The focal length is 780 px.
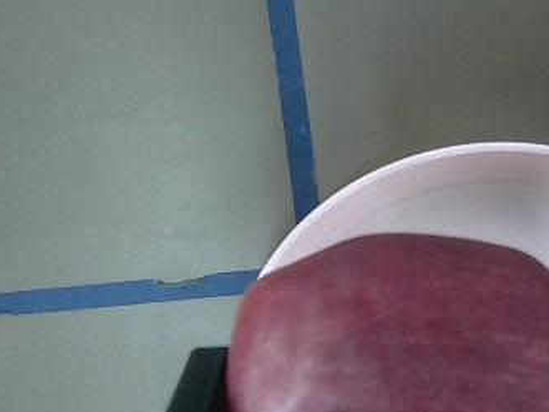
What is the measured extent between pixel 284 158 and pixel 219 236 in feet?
0.133

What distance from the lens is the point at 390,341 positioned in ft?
0.429

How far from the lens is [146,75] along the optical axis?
0.973 ft

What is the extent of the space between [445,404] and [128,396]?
0.227 metres

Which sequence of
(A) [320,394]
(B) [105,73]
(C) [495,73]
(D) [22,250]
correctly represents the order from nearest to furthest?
(A) [320,394] < (C) [495,73] < (B) [105,73] < (D) [22,250]

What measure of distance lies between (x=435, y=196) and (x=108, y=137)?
126mm

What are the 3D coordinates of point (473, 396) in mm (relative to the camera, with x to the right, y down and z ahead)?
(33, 31, 126)

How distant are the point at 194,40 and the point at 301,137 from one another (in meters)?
0.053

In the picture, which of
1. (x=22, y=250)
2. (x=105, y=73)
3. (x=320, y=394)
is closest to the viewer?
(x=320, y=394)

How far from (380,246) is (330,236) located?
12.8cm

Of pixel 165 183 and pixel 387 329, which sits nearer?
pixel 387 329

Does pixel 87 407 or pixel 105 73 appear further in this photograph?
pixel 87 407

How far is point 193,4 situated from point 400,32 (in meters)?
0.077

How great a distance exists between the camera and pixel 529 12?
0.270 meters

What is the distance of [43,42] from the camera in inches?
11.79

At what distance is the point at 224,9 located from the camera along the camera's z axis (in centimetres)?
28.6

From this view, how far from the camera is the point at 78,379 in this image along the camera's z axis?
13.01 inches

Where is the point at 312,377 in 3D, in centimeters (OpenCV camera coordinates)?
(0.6, 2.8, 12.9)

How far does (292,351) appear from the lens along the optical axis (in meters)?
0.133

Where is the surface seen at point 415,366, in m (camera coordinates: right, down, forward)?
(0.024, 0.027, 0.128)

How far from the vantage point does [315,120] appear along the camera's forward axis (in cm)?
29.1

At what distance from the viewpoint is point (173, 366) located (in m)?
0.323

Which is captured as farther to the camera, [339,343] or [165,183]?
[165,183]
